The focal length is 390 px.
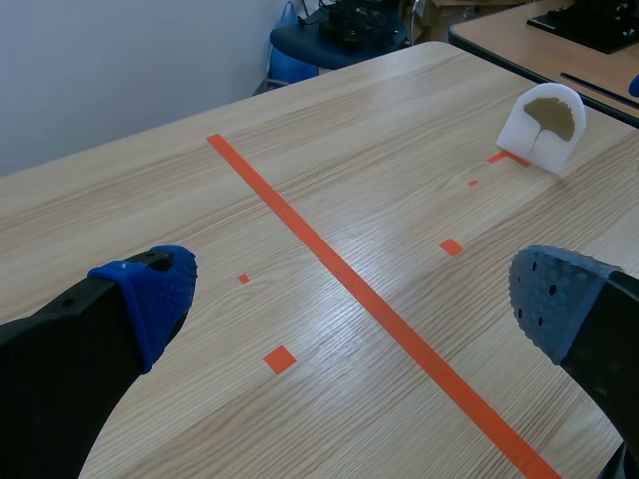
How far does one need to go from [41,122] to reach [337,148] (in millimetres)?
1040

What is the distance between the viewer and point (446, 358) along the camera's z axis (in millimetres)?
333

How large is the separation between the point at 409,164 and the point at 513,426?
12.87 inches

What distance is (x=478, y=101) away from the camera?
0.628 meters

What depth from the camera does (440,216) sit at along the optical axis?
44.9 centimetres

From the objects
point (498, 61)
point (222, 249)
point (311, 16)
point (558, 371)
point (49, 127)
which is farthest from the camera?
point (311, 16)

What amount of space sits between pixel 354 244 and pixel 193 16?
52.61 inches

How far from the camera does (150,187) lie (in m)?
0.460

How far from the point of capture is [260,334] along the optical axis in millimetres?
340

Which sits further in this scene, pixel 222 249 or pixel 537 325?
pixel 222 249

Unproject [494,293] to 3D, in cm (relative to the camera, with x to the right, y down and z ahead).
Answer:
(16.6, 4.5, 37.9)

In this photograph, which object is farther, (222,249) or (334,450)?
(222,249)

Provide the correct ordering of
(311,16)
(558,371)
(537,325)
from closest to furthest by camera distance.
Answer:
(537,325) → (558,371) → (311,16)

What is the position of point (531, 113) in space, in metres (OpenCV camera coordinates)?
(0.266, -0.171, 0.495)

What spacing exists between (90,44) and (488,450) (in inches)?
54.27

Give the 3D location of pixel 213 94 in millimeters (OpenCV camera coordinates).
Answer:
(-448, -626, 1594)

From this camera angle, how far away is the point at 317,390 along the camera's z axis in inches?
12.22

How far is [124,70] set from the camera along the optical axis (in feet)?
4.089

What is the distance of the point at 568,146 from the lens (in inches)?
18.96

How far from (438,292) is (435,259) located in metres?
0.042

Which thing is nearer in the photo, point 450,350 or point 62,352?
point 62,352

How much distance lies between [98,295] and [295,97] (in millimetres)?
584

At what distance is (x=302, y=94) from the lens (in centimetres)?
61.8
